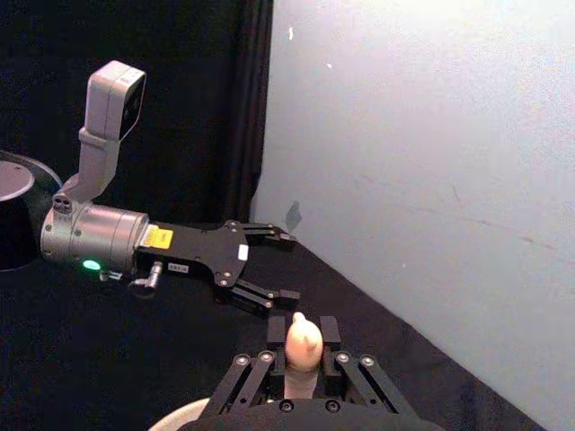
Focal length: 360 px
Estimate the distance between the camera and the spot at pixel (x=315, y=316). (in cm) No need to be exact. Answer in a sentence. Answer: The spot at pixel (x=315, y=316) is at a depth of 50 centimetres.
Quick one: the spot at pixel (x=119, y=86) nearer the lens than the spot at pixel (x=413, y=92)? Return a boolean. Answer: True
i need the depth for the spot at pixel (x=398, y=218)
(in cm) No need to be exact. Answer in a sentence. Answer: The spot at pixel (x=398, y=218) is at a depth of 54 centimetres.
Quick one: the spot at pixel (x=312, y=301) nearer the lens than the spot at pixel (x=429, y=354)? Return a boolean. Answer: False
The spot at pixel (x=440, y=181) is how far from the camera? (in cm) No need to be exact. Answer in a sentence. Answer: Measured from the camera, the spot at pixel (x=440, y=181) is 47 centimetres away.
